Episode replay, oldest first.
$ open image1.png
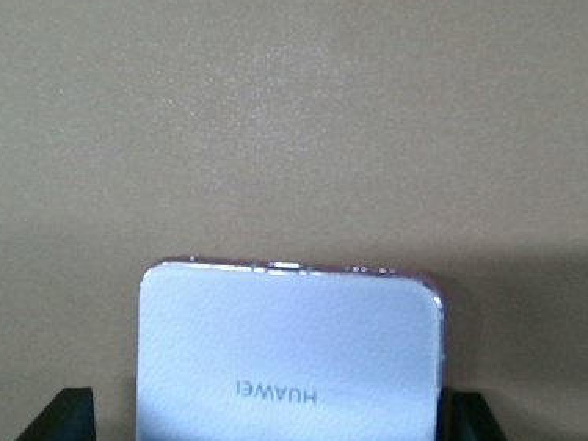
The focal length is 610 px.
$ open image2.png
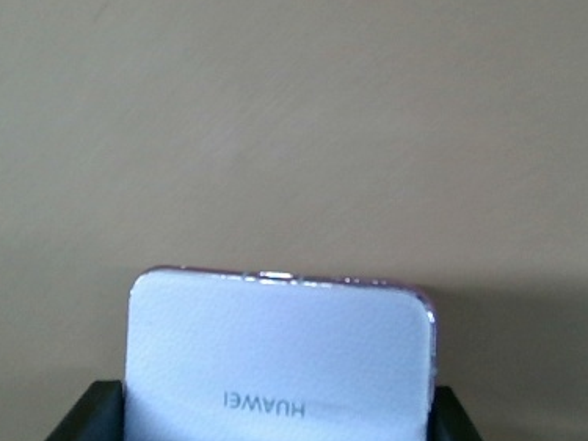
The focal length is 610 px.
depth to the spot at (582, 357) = 156mm
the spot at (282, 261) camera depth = 168mm
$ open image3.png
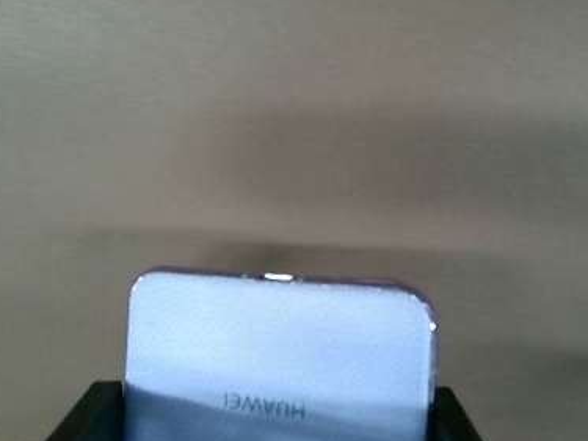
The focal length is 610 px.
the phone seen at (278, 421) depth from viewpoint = 138mm
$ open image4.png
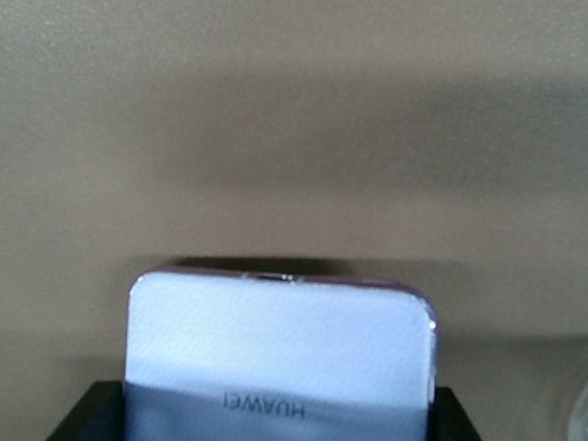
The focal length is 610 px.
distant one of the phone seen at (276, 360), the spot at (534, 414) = the spot at (534, 414)
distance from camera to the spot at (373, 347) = 134mm
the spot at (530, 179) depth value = 162mm
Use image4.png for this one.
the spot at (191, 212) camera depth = 162mm
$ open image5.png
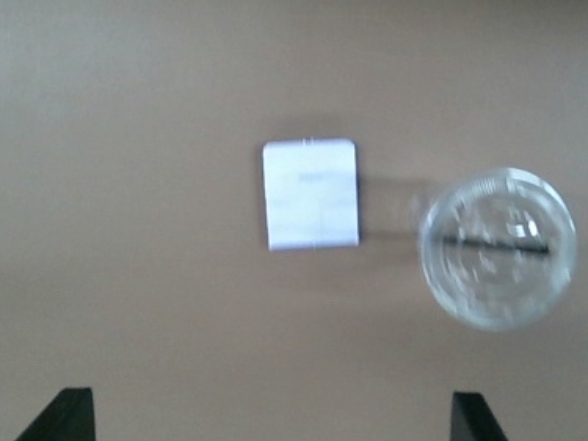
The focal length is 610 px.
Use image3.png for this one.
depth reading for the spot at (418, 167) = 199mm
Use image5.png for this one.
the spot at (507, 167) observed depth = 507mm
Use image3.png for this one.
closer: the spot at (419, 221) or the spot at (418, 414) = the spot at (418, 414)
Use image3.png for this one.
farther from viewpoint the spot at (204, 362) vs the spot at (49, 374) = the spot at (49, 374)
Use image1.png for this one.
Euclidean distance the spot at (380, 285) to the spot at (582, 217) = 52mm
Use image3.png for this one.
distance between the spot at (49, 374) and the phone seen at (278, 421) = 114mm
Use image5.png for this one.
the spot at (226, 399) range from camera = 533mm
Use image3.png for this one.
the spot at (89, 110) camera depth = 196mm
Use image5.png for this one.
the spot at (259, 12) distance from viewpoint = 485mm
